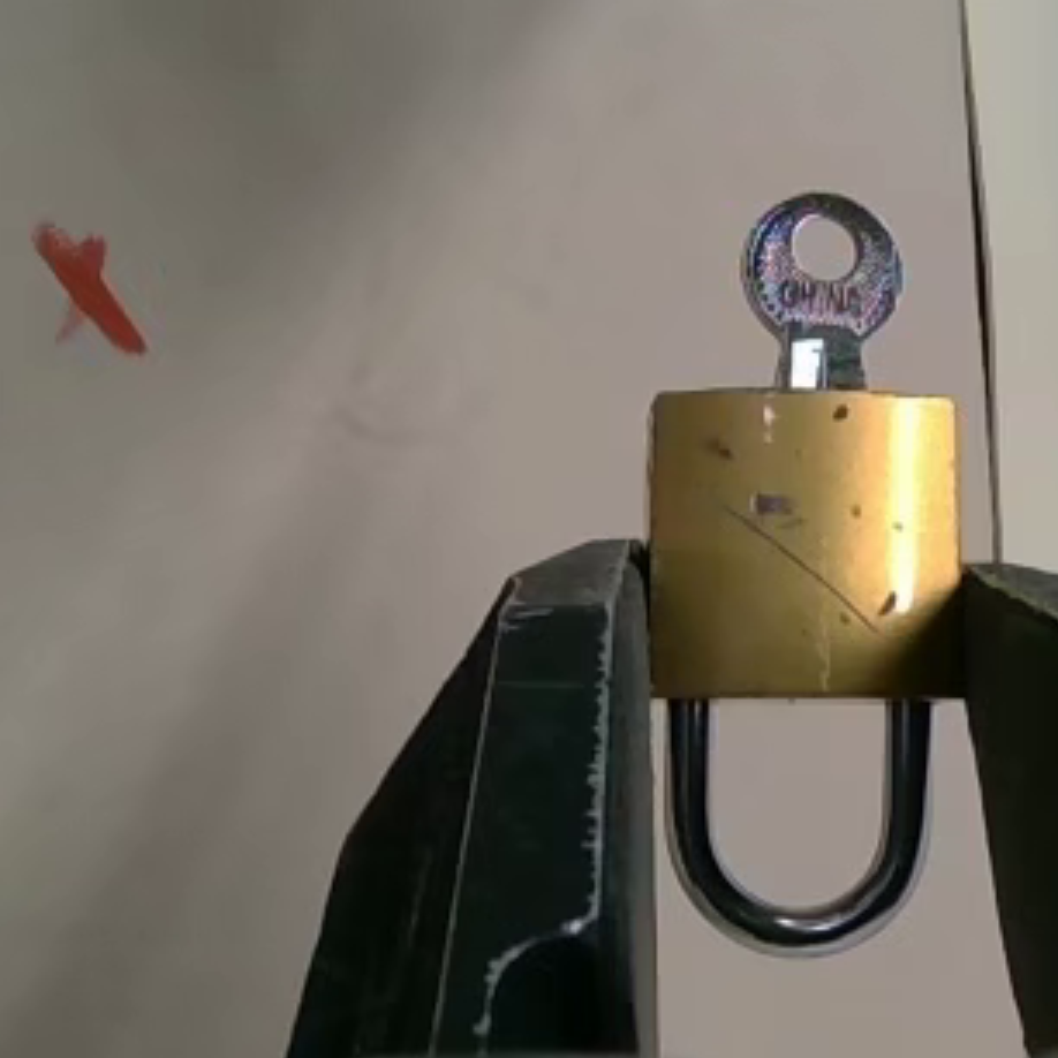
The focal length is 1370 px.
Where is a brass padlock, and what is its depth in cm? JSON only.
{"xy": [807, 565], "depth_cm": 10.1}
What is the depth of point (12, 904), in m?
0.133
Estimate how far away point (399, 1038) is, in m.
0.063
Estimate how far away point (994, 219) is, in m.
0.324
